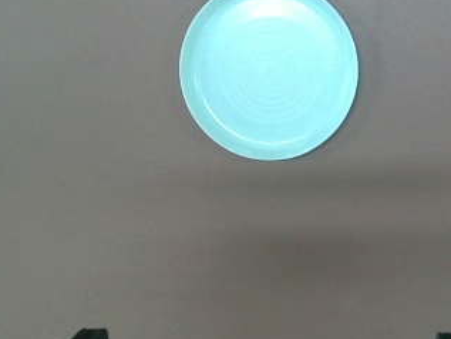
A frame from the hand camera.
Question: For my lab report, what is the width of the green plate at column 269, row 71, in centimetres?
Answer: 19.2 centimetres

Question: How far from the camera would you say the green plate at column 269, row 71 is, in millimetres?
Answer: 582 millimetres

